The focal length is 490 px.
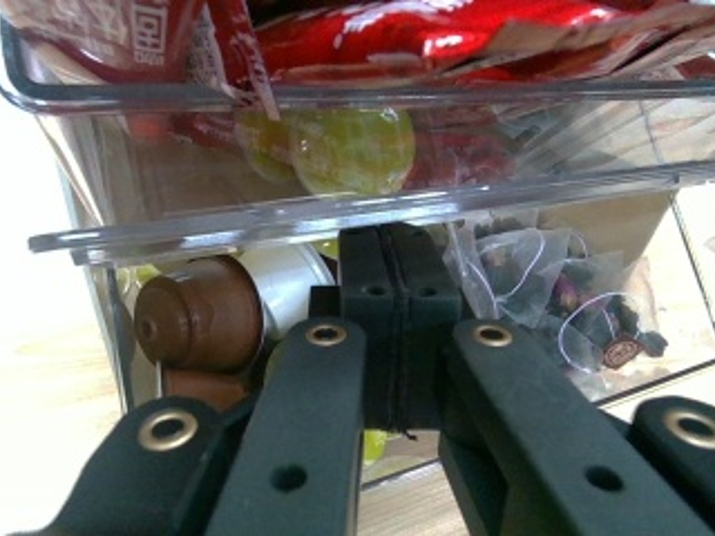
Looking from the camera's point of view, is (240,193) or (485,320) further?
(240,193)

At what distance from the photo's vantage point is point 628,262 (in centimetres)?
25.3

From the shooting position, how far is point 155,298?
0.176 metres

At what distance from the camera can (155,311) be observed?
17.4cm

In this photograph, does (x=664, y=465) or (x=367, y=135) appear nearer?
(x=664, y=465)

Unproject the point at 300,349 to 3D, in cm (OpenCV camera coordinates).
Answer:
(-0.9, 1.2, 7.4)

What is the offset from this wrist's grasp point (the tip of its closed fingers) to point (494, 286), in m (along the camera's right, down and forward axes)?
(0.057, 0.007, 0.119)

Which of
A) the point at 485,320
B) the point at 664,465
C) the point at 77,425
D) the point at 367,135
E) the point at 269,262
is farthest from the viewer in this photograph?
the point at 77,425

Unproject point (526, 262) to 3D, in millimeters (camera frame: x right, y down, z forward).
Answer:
(82, -3, 237)

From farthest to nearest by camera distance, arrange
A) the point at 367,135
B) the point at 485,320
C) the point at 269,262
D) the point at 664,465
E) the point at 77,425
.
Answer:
1. the point at 77,425
2. the point at 269,262
3. the point at 367,135
4. the point at 485,320
5. the point at 664,465

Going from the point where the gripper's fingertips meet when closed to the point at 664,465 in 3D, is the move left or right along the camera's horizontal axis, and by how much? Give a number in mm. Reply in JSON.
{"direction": "right", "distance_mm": 27}

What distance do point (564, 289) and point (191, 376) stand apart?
0.183 metres

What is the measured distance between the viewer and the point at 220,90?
0.064 meters

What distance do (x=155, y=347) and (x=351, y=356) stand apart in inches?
4.90

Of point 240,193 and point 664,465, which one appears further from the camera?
point 240,193

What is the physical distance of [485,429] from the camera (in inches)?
2.55

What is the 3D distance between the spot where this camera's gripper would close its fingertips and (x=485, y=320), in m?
0.032

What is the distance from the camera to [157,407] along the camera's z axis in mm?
64

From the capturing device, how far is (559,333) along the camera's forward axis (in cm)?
24.1

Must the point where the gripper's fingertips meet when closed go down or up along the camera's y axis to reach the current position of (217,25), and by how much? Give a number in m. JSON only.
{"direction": "up", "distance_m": 0.030}

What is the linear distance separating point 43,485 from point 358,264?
20.1 centimetres

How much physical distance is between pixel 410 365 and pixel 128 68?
0.207ft

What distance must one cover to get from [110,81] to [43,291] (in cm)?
25.1

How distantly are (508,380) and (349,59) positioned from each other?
0.046m

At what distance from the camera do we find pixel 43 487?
0.206 metres

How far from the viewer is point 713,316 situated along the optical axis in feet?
0.768

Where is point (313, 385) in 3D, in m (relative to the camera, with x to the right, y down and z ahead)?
(-0.006, 0.016, 0.066)
